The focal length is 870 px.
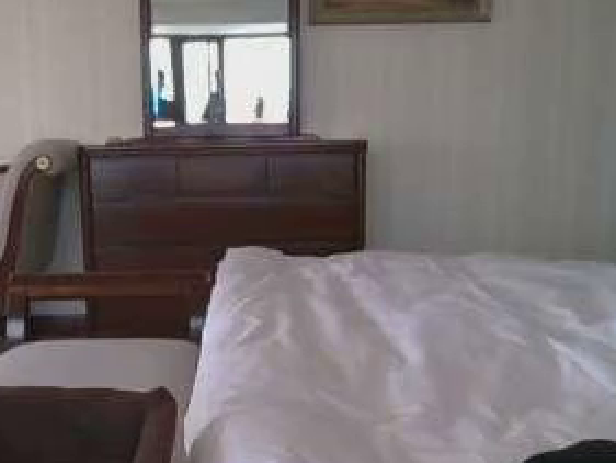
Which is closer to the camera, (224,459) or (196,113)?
(224,459)

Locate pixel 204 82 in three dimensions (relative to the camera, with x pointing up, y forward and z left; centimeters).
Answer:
(64.8, 383.4, 45.8)

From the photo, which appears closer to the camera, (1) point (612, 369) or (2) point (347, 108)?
(1) point (612, 369)

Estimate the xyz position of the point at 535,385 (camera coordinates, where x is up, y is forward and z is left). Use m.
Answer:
(-0.180, 1.024, -0.263)

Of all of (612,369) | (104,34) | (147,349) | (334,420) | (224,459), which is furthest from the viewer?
(104,34)

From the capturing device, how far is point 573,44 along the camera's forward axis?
4026mm

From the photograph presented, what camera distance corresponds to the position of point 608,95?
4.066 m

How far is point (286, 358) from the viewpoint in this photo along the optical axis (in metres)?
1.018

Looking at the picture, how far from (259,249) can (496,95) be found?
2340 millimetres

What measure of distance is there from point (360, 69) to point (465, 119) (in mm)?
523

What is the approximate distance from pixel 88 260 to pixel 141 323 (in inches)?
13.15

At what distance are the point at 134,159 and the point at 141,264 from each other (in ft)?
1.376

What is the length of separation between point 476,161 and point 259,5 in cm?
118.8

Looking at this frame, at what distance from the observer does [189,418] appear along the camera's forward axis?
90.4cm

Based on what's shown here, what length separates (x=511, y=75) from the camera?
401.1 cm

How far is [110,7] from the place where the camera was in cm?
378.5

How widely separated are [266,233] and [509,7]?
1.509m

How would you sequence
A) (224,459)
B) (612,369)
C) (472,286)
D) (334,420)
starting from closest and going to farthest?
(224,459), (334,420), (612,369), (472,286)

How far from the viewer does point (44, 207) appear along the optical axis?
3357 mm

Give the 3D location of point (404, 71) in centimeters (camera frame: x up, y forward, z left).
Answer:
(69.8, 395.7, -41.4)

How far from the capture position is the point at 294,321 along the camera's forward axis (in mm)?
1268

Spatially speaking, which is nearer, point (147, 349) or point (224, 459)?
point (224, 459)

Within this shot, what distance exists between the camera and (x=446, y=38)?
3.962m
